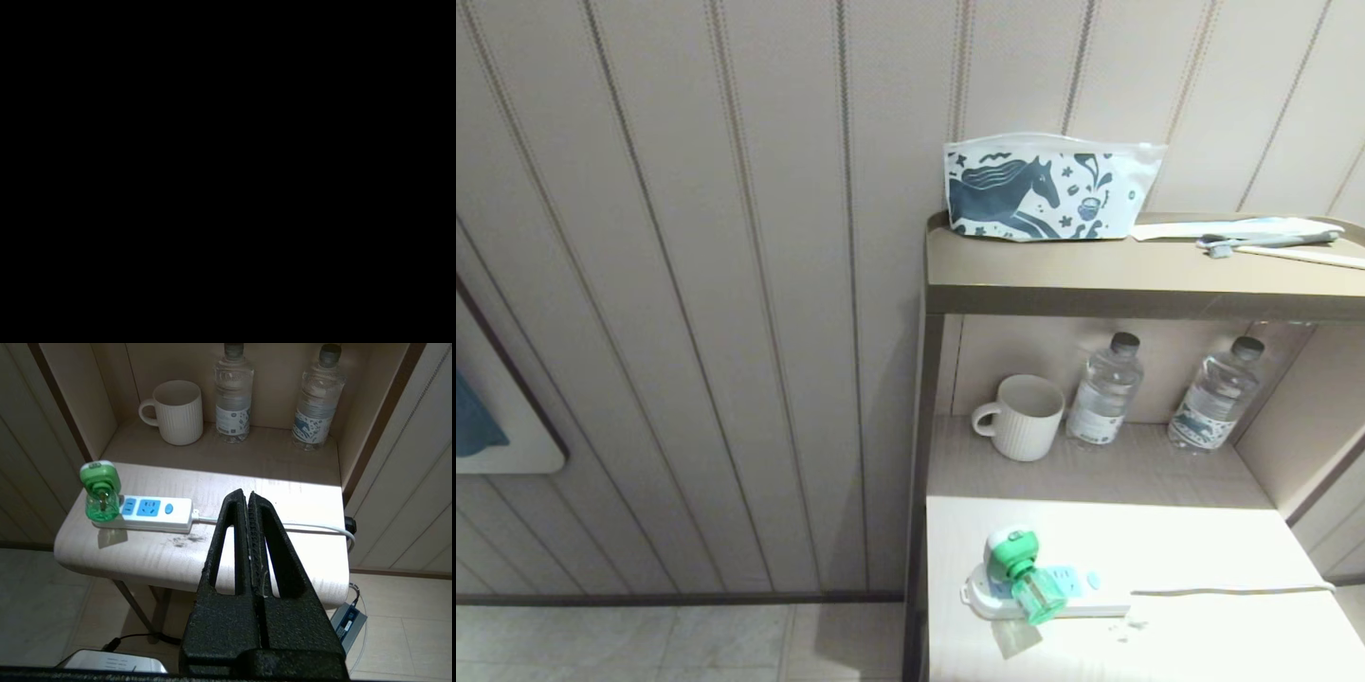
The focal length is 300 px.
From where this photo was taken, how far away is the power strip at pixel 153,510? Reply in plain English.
Close to 50.0 centimeters.

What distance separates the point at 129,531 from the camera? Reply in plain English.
Looks like 50.3 centimeters.

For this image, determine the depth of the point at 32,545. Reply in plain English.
Close to 124.6 centimeters.

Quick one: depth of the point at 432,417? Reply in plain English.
Its depth is about 55.4 centimeters.

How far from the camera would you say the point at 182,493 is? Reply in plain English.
About 55.8 centimeters from the camera.

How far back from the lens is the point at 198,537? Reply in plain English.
Approximately 48.7 centimeters.

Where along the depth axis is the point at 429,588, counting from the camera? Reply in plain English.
Approximately 124.2 centimeters.

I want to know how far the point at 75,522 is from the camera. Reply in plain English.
Somewhere near 51.5 centimeters.

